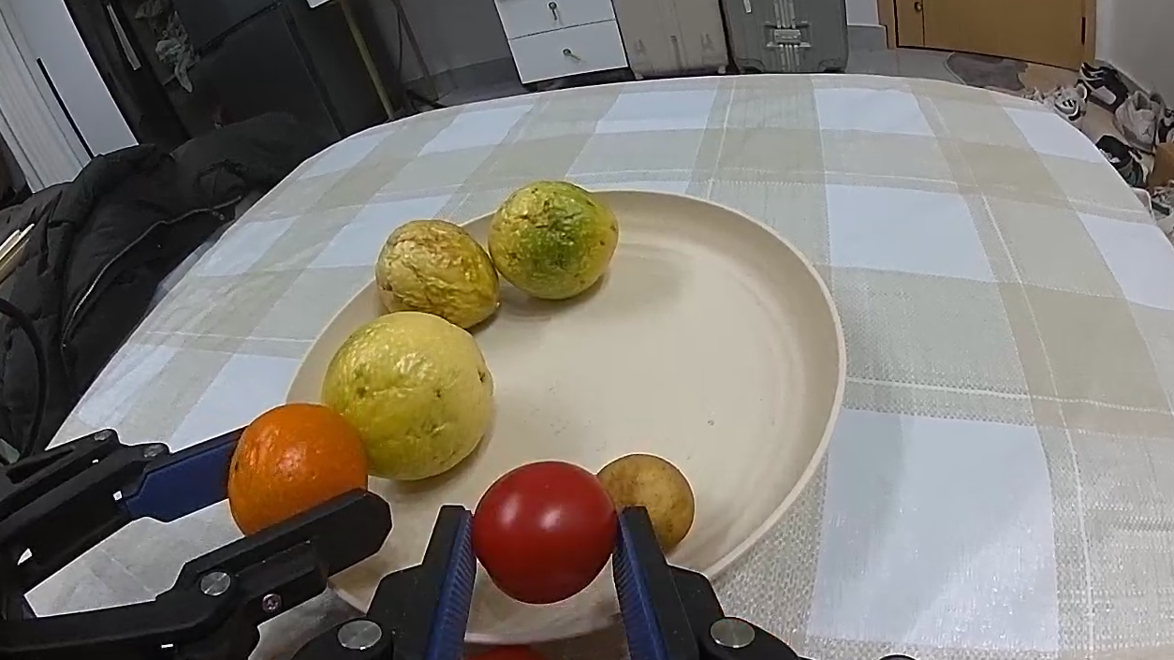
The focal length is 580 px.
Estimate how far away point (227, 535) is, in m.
0.205
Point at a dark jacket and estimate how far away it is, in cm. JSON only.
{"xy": [138, 210], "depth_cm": 63.1}
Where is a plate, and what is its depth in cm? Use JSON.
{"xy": [704, 358], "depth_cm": 19.7}
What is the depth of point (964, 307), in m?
0.181
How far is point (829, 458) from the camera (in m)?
0.161
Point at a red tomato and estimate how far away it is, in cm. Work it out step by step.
Location: (543, 526)
Endpoints: (487, 571), (603, 489)
Apparent size = sqrt((603 - 487)^2 + (571 - 489)^2) = 142 px
True size: about 2.9 cm
Depth = focal length * true size / apparent size = 580 * 2.9 / 142 = 11.8 cm
